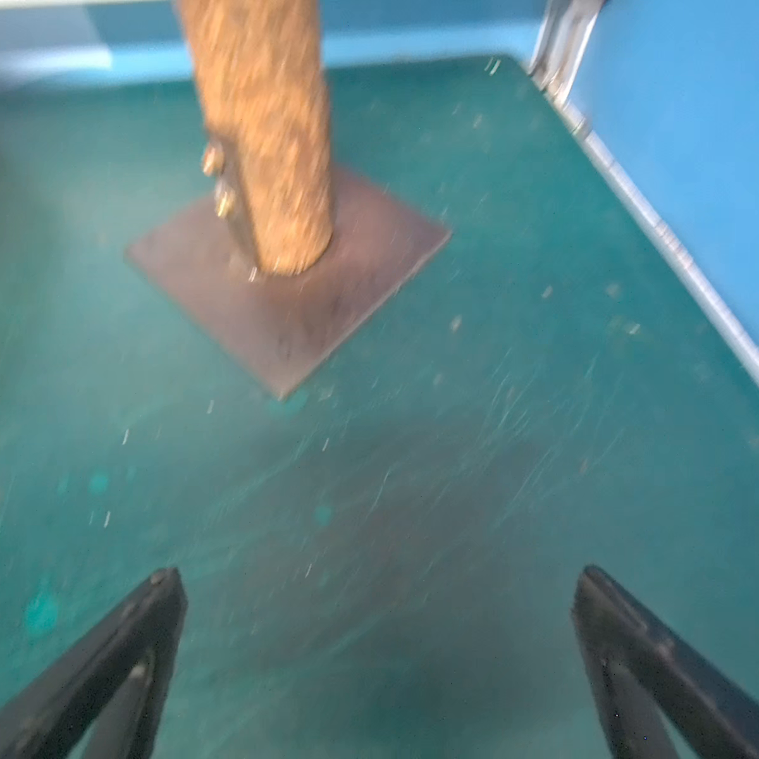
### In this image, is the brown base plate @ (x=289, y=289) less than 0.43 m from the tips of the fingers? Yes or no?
Yes

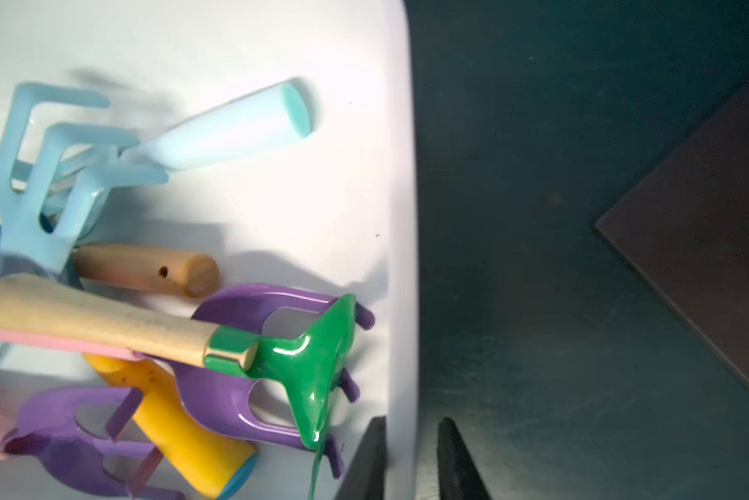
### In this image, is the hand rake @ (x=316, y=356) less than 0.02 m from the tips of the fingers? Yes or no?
No

